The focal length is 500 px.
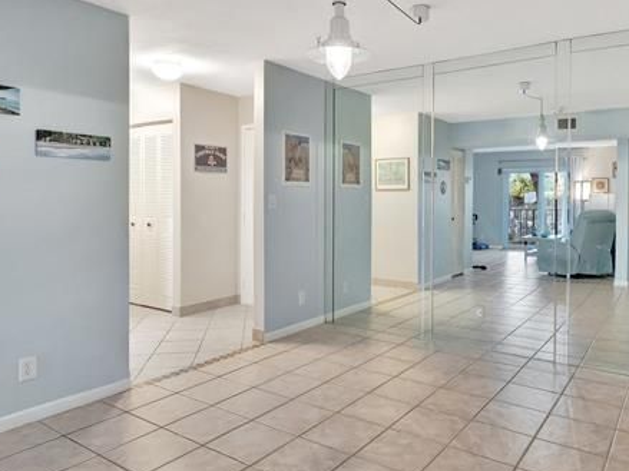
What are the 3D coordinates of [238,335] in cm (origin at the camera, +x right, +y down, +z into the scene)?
(-68, 93, 490)

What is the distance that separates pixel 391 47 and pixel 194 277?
335 centimetres

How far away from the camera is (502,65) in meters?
4.23

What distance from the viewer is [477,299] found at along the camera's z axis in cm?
599

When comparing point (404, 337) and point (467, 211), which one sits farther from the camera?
point (467, 211)

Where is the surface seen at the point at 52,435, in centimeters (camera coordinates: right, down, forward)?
(-141, 108, 300)

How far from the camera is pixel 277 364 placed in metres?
4.04

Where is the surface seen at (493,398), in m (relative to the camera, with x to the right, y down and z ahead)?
(1.18, 1.05, 3.21)

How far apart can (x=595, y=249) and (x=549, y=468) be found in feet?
18.0

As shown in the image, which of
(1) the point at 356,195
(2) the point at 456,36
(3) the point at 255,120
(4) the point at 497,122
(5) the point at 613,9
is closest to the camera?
(5) the point at 613,9

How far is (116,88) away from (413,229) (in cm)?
417

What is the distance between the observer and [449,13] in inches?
127

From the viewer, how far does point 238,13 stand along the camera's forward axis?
131 inches

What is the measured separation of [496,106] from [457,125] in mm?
1395

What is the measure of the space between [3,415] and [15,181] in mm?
1317

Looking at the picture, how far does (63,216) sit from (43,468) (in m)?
1.39

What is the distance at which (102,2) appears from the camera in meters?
3.22

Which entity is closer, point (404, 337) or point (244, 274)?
point (404, 337)

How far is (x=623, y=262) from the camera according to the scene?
252 inches

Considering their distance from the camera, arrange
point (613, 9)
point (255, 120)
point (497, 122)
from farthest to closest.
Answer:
point (497, 122), point (255, 120), point (613, 9)

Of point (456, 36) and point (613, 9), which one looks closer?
point (613, 9)

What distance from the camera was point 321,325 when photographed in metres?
5.20

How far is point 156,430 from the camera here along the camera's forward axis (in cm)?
301
